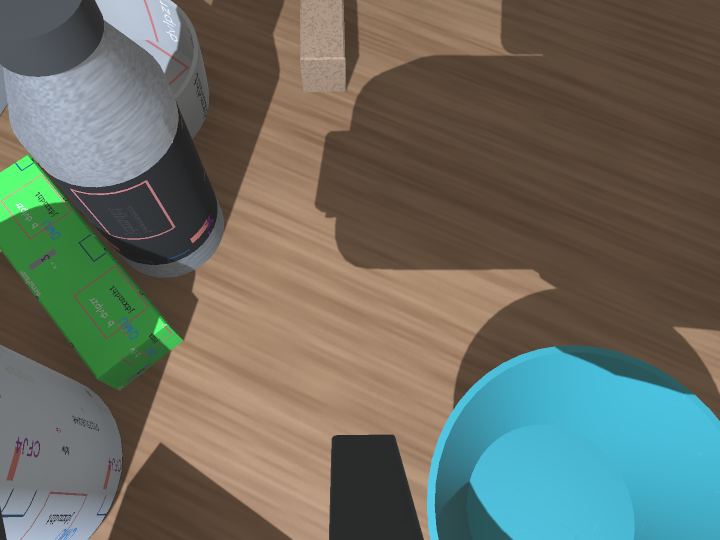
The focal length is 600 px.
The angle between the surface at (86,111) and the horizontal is 67 degrees.
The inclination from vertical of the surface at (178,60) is 90 degrees.
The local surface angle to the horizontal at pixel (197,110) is 86 degrees.
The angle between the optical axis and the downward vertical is 22 degrees.
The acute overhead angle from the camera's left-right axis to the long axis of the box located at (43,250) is 48 degrees.
